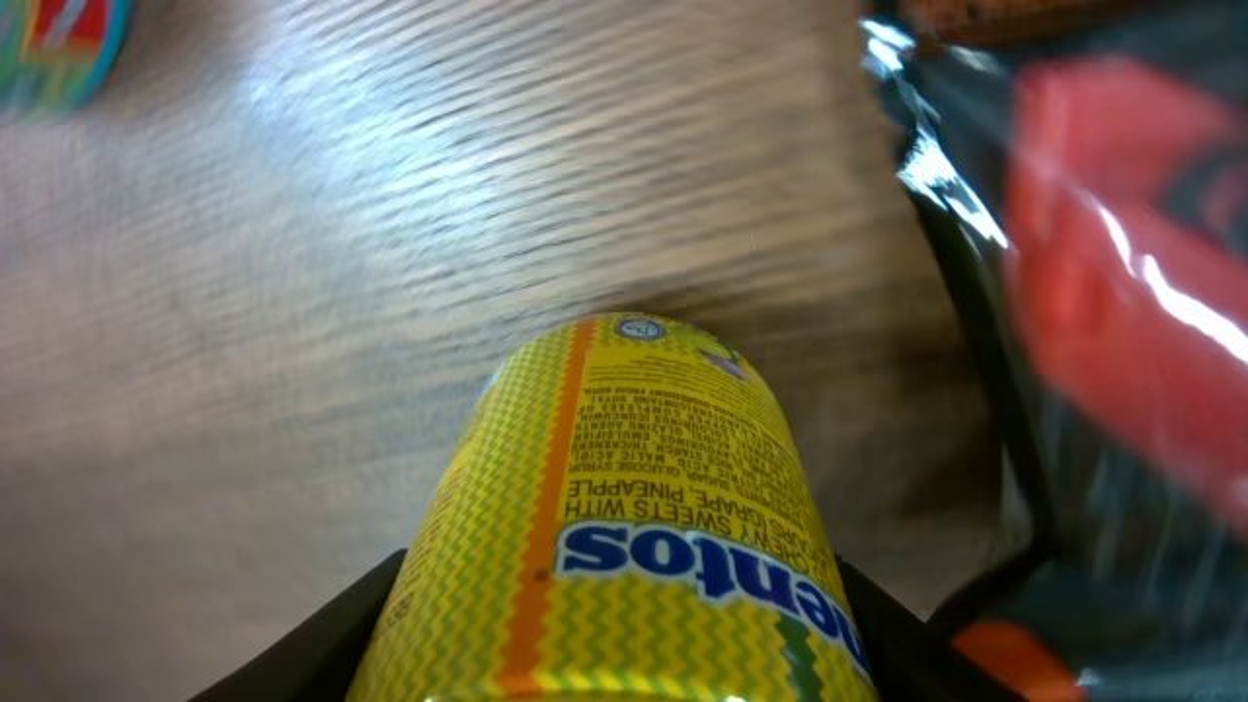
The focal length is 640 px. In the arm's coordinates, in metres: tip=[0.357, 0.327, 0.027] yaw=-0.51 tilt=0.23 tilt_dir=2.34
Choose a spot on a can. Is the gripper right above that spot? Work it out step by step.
Can: pixel (617, 574)
Going straight down, the gripper lands at: (656, 461)
Gap right in the picture ≈ 0.006 m (measured in the arm's xy plane; from this camera angle, the point appears left of the landing spot)
Gap up in the picture ≈ 0.025 m (measured in the arm's xy plane; from this camera angle, the point appears below the landing spot)
Picture right, in the arm's axes = (cos(yaw), sin(yaw)) = (cos(-0.51), sin(-0.51)) = (0.873, -0.488)
Picture up, in the arm's axes = (-sin(yaw), cos(yaw)) = (0.488, 0.873)
Move = gap right × picture right + gap up × picture up = 0.006 × (0.873, -0.488) + 0.025 × (0.488, 0.873) = (0.017, 0.019) m
Target = tip + move = (0.357, 0.327) + (0.017, 0.019) = (0.374, 0.346) m
Length of the move = √(0.017² + 0.019²) = 0.025 m
Lined up (within 0.02 m)? 0.025 ≥ 0.02, so no
